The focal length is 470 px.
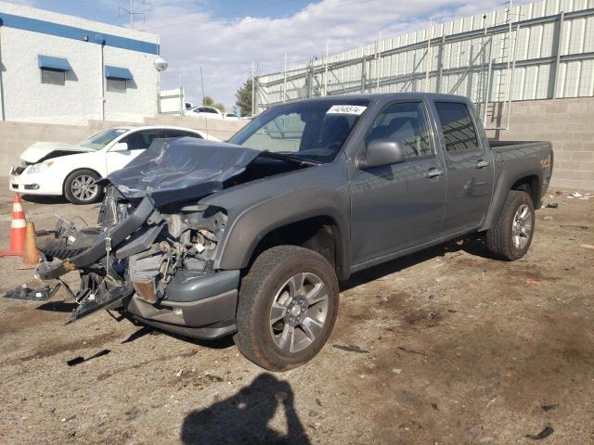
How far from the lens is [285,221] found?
3111 millimetres

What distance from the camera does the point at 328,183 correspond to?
133 inches

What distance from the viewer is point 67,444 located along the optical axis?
98.3 inches

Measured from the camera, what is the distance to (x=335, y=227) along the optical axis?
3.48 m

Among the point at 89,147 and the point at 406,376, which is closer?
the point at 406,376

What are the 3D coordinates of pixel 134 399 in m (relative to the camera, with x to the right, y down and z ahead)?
(-1.00, 1.09, 2.92)

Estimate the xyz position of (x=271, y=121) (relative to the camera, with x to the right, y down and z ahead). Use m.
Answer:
(-0.25, -0.97, 4.58)

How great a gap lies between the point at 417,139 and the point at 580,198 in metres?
8.09

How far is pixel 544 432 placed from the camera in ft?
8.39

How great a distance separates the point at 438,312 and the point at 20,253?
5163 mm

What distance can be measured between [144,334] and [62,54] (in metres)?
19.3

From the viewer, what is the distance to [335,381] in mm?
3078

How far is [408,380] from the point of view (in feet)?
10.1

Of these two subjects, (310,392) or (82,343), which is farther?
(82,343)

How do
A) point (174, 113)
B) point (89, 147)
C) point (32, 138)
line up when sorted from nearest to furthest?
point (89, 147), point (32, 138), point (174, 113)

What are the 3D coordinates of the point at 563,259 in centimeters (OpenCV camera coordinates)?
(326, 45, 581)

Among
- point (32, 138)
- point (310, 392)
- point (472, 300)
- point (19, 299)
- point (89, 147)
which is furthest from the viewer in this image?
point (32, 138)

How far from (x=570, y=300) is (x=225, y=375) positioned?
3280 millimetres

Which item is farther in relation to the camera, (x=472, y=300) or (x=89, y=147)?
(x=89, y=147)

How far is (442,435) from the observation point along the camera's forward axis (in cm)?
254

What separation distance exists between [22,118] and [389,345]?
19.2 m

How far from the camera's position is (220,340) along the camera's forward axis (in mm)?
3701

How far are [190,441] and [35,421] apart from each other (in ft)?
3.07
